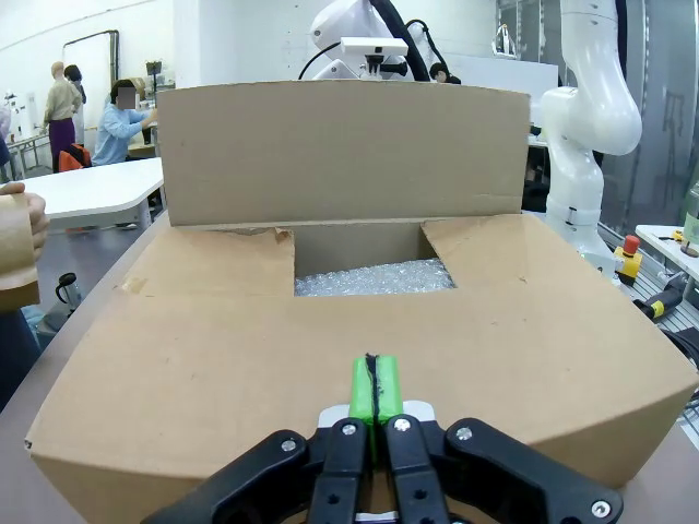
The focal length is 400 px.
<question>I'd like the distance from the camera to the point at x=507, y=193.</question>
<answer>373mm.</answer>
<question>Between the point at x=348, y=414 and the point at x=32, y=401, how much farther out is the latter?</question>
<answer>135mm.</answer>
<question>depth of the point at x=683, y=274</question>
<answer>705mm.</answer>
